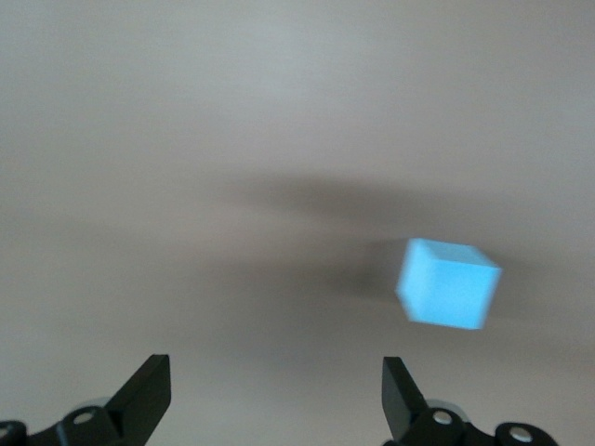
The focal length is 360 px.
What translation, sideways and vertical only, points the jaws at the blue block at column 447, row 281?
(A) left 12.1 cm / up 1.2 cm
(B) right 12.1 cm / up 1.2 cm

B

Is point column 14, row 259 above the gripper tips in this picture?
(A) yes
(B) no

A

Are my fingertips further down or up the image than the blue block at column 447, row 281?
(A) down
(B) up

A

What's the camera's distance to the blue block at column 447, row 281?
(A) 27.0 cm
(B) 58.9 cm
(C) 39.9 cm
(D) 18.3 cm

A

